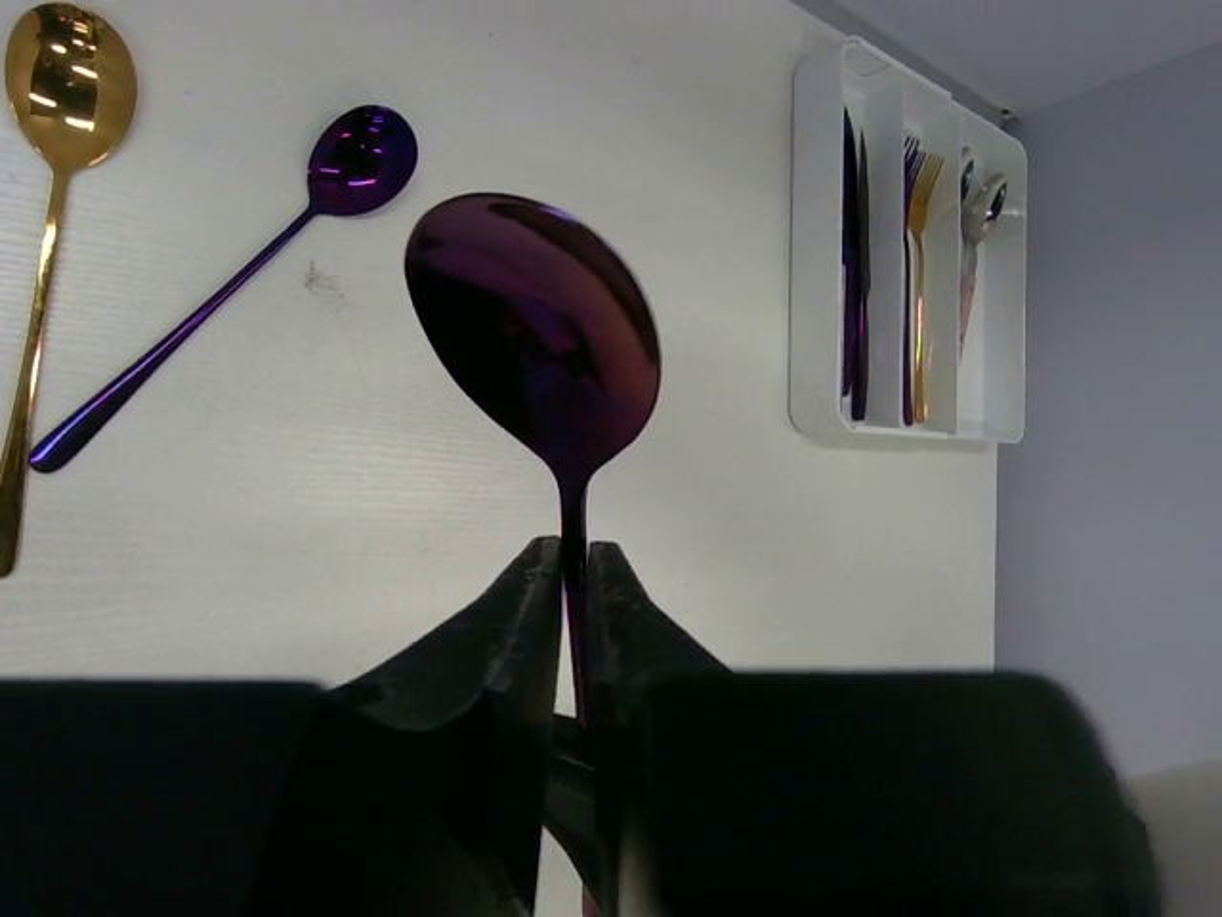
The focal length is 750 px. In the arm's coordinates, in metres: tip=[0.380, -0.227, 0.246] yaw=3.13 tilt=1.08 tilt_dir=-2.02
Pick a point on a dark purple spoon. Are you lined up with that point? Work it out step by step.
Dark purple spoon: at (363, 161)
Going straight down, the gripper lands at: (275, 526)
Gap right in the image ~ 0.027 m
Gap up in the image ~ 0.160 m
Image right, in the arm's axes = (cos(yaw), sin(yaw)) = (cos(3.13), sin(3.13)) = (-1.000, 0.012)
Image up, in the arm's axes = (-sin(yaw), cos(yaw)) = (-0.012, -1.000)
Move = gap right * image right + gap up * image up = 0.027 * (-1.000, 0.012) + 0.160 * (-0.012, -1.000) = (-0.029, -0.160) m
Target = tip + move = (0.380, -0.227) + (-0.029, -0.160) = (0.351, -0.387) m
Length of the move = sqrt((-0.029)**2 + (-0.160)**2) = 0.163 m
Lined up (within 0.02 m)? 0.163 >= 0.02, so no
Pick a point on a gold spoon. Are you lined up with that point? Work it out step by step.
Gold spoon: at (69, 71)
Going straight down, the gripper lands at: (275, 526)
Gap right in the image ~ -0.079 m
Gap up in the image ~ 0.163 m
Image right, in the arm's axes = (cos(yaw), sin(yaw)) = (cos(3.13), sin(3.13)) = (-1.000, 0.012)
Image up, in the arm's axes = (-sin(yaw), cos(yaw)) = (-0.012, -1.000)
Move = gap right * image right + gap up * image up = -0.079 * (-1.000, 0.012) + 0.163 * (-0.012, -1.000) = (0.077, -0.164) m
Target = tip + move = (0.380, -0.227) + (0.077, -0.164) = (0.457, -0.391) m
Length of the move = sqrt(0.077**2 + (-0.164)**2) = 0.181 m
Lined up (within 0.02 m)? 0.181 >= 0.02, so no
